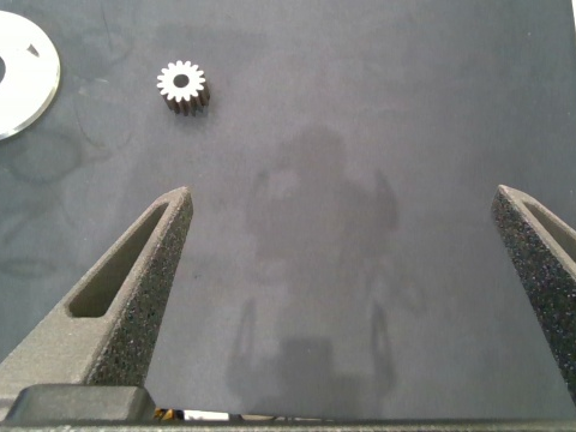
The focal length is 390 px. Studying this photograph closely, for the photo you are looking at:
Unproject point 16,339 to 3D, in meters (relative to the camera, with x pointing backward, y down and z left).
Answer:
(-0.322, 0.099, 0.218)

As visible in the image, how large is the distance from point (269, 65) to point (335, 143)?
105 millimetres

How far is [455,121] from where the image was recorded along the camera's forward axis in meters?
0.374

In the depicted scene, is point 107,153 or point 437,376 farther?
point 107,153

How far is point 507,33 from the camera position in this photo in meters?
0.400

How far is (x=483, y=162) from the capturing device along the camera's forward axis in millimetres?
363

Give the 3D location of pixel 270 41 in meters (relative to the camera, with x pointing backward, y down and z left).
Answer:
(-0.395, -0.177, 0.017)

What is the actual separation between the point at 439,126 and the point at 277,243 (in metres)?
0.194

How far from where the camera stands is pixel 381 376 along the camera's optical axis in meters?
0.316

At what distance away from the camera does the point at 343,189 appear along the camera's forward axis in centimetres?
35.6

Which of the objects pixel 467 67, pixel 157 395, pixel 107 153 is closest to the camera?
pixel 157 395

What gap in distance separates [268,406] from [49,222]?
0.243 m

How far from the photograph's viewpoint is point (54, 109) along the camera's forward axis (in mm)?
374

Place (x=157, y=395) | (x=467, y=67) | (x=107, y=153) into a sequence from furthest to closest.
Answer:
(x=467, y=67) > (x=107, y=153) > (x=157, y=395)

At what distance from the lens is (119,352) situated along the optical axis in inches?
3.05

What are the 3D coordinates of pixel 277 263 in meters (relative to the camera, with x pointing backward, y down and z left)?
(-0.339, 0.041, 0.008)

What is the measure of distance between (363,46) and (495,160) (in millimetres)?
174

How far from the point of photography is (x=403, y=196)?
1.164 ft

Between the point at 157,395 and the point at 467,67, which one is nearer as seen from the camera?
the point at 157,395

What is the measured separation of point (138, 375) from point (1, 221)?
1.102ft

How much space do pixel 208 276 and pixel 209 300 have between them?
0.020 metres

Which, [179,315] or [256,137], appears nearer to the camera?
[179,315]

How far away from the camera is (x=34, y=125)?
36.9 centimetres
